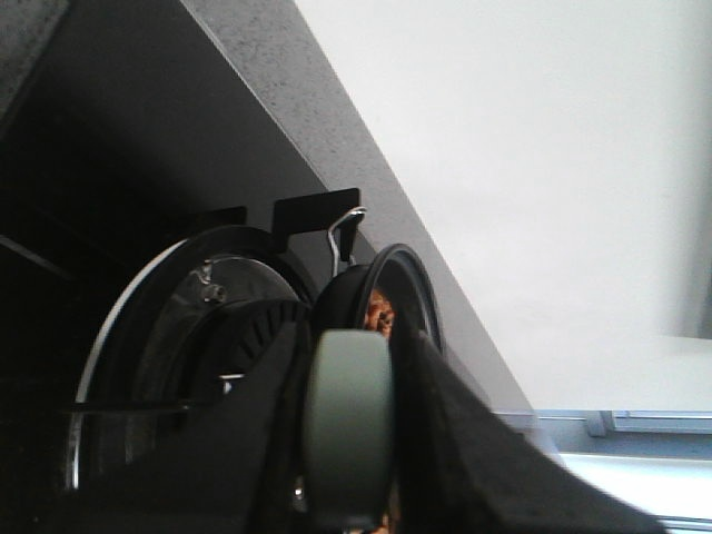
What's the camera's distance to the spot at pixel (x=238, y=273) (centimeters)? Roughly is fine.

27 cm.

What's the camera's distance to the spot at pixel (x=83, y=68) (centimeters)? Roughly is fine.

21 cm.

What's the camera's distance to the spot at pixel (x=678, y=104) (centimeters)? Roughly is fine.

40 cm.

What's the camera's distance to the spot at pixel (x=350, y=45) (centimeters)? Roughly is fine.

40 cm.

